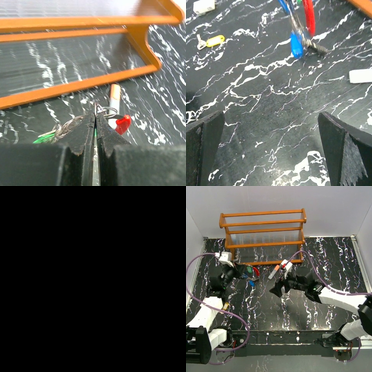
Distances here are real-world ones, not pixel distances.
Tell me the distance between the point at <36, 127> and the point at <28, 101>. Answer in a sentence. The distance separating the point at <36, 127> and the point at <28, 101> is roughly 5.2 cm.
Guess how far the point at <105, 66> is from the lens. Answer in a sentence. Along the camera's viewing axis, the point at <105, 66> is 46.7 cm out.
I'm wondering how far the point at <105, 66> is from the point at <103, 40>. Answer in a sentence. The vector from the point at <103, 40> to the point at <105, 66> has a length of 10.1 cm.
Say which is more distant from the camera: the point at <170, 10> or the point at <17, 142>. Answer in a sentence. Comparing the point at <17, 142> and the point at <170, 10>, the more distant object is the point at <170, 10>.
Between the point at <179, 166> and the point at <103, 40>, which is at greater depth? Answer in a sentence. Of the point at <179, 166> and the point at <103, 40>, the camera is farther from the point at <103, 40>.
